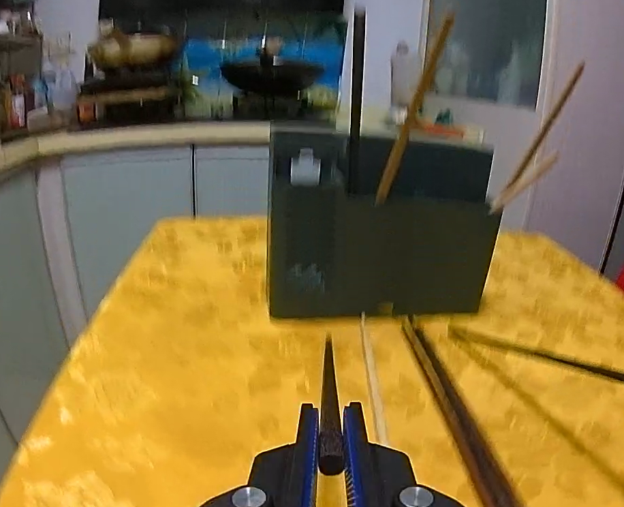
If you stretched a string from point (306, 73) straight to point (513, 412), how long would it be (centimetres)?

110.5 cm

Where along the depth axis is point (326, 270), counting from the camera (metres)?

0.357 m

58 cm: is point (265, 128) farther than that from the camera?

yes

